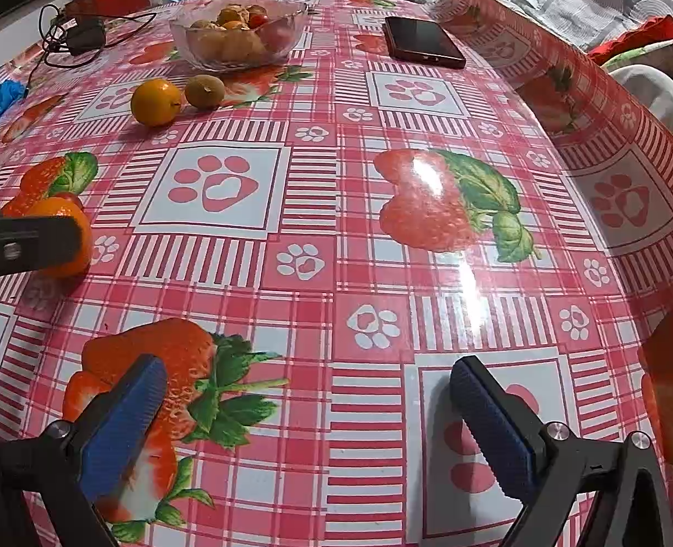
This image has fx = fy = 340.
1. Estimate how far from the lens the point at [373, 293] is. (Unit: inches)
~5.2 in
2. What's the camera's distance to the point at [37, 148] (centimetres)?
~18.4 cm
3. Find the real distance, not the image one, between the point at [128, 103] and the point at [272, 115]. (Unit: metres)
~0.133 m
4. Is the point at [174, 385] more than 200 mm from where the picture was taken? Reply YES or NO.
NO
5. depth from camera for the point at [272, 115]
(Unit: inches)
~7.9 in
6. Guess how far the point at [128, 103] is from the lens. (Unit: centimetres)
~21.5 cm
